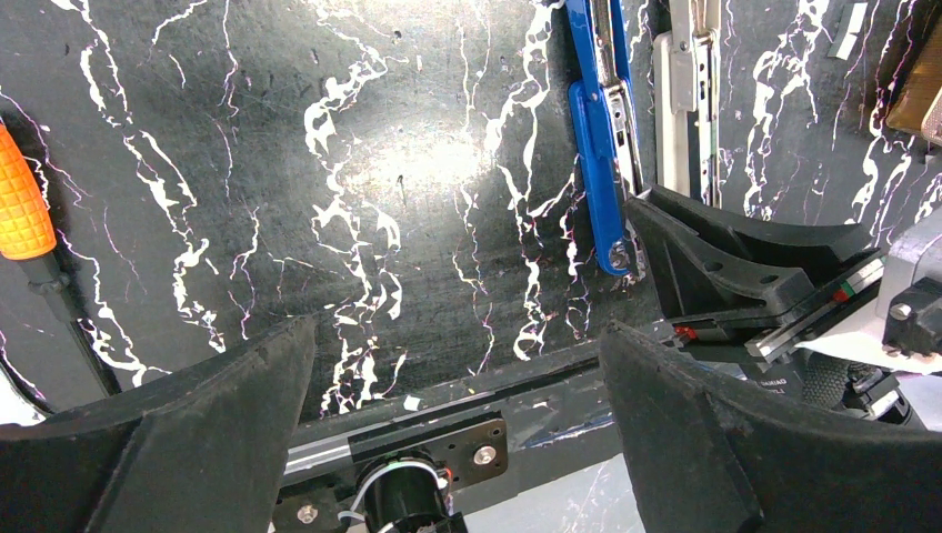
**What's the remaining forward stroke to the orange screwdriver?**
76 millimetres

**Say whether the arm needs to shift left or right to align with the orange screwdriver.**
left

